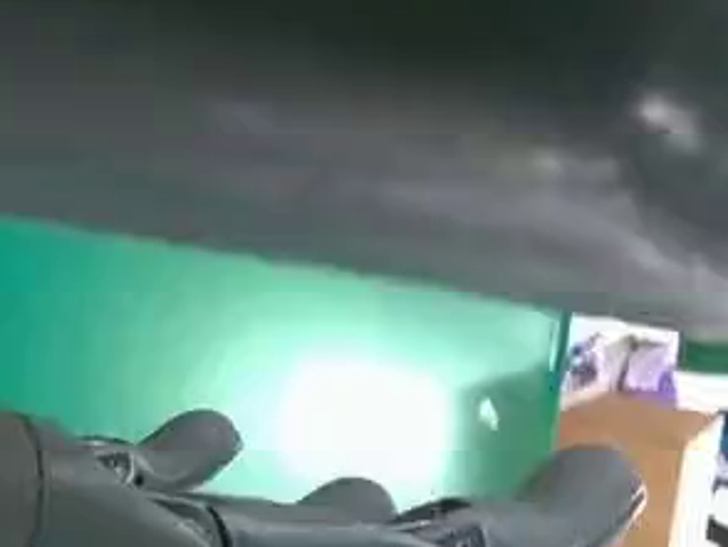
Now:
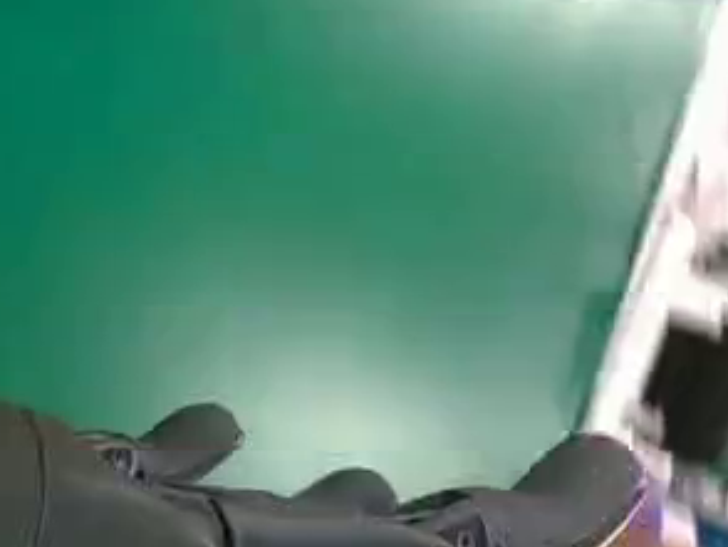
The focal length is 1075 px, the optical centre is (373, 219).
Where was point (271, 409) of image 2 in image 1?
[225, 265]
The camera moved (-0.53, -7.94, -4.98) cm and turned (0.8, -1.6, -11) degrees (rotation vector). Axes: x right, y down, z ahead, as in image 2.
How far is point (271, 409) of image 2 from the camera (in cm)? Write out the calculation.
Same point in image 1: (225, 265)
Lens distortion: small
With the camera's turn undone = (225, 265) rotated by (-0.8, 1.6, 11) degrees = (248, 254)
Parallax in y = 254 - 409 = -155 px
Pixels from centre = 254 - 219 = 35 px
Depth = (focal length · move down - pixels from centre · move ahead) / parallax = (1075 · (-7.94) - 35 · (-4.98)) / (-155) = (-8535.5 - (-174.3)) / (-155) = -8361.2 / (-155) = 53.9 cm
